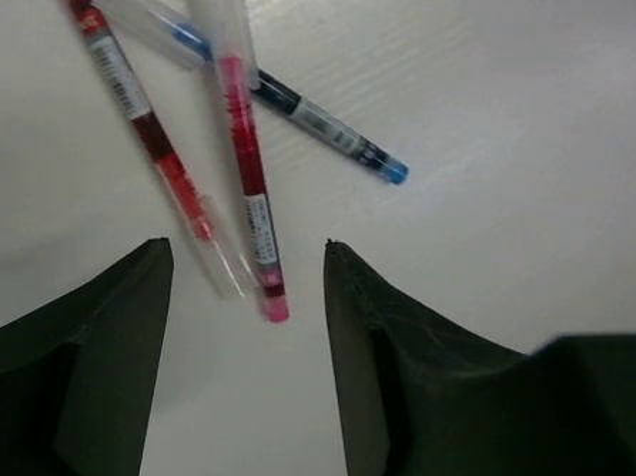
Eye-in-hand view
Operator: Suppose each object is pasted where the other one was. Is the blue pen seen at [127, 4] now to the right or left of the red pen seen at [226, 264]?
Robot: right
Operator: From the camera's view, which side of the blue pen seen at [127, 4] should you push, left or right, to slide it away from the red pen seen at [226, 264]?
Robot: right
